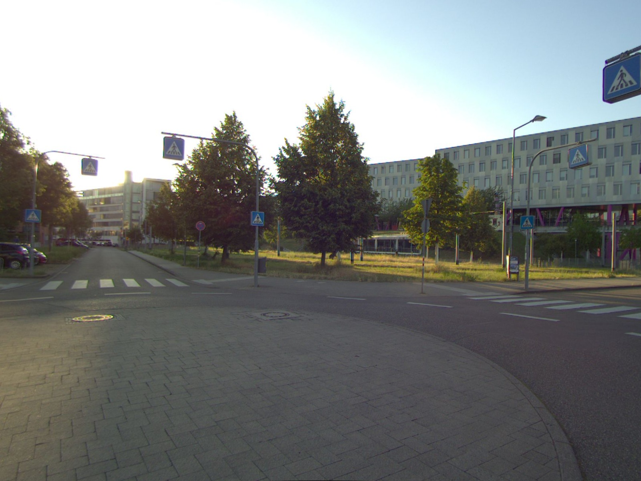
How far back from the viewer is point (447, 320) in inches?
352

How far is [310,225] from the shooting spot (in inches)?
900

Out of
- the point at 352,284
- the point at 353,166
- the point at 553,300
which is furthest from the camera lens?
the point at 353,166

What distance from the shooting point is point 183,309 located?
32.4 ft

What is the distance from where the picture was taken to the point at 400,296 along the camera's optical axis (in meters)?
14.3

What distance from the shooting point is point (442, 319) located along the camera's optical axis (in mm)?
9069

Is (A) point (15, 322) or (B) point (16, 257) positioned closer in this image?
(A) point (15, 322)

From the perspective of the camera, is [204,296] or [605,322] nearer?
[605,322]

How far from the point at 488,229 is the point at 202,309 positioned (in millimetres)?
51602

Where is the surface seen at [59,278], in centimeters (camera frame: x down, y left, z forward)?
(168, 1208, 1833)

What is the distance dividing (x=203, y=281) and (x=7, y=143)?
426 inches

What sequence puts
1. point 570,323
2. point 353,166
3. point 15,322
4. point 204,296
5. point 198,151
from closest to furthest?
point 15,322 < point 570,323 < point 204,296 < point 353,166 < point 198,151

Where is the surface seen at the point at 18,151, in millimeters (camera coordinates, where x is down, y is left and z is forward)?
(-4172, 14772, 19444)

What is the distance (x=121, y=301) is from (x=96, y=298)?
131cm

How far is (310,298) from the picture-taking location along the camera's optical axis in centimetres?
1296

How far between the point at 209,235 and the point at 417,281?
17710mm

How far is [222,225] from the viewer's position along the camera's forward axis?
1144 inches

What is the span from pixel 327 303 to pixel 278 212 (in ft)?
49.9

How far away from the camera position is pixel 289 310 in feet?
32.0

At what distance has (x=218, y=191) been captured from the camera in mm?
28653

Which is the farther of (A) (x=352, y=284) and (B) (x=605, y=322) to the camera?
(A) (x=352, y=284)

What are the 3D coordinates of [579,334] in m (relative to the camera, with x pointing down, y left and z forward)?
(1.77, -5.04, 7.64)

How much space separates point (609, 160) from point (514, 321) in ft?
298
